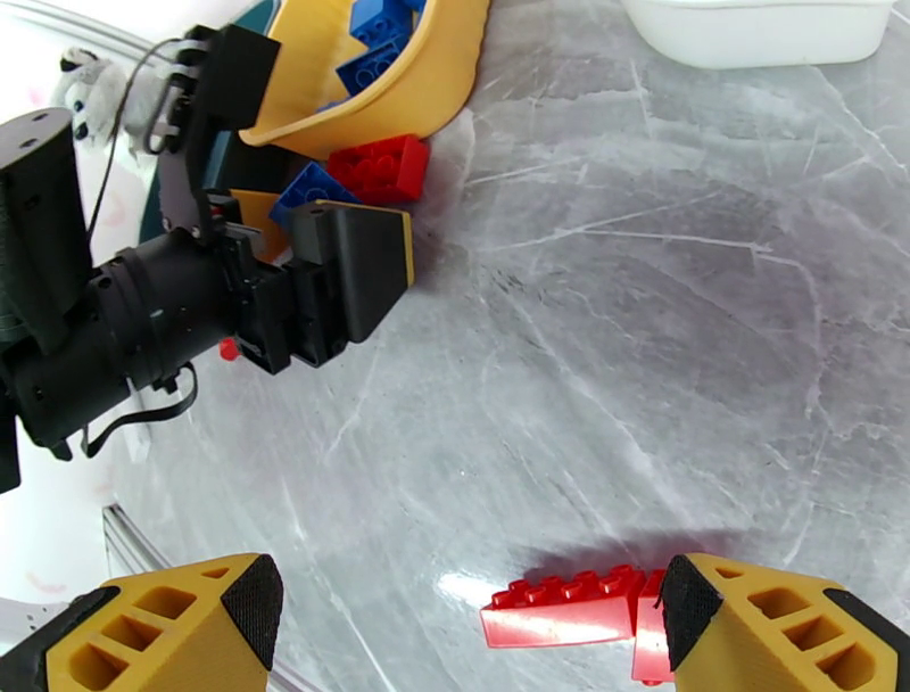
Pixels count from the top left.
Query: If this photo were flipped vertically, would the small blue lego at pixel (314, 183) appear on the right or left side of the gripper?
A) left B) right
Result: A
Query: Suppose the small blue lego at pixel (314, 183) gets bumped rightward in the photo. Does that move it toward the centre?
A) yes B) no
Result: A
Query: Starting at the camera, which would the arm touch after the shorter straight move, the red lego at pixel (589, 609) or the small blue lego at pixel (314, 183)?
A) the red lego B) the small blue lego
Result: A
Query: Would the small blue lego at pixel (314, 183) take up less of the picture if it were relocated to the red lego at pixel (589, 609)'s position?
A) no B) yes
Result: A
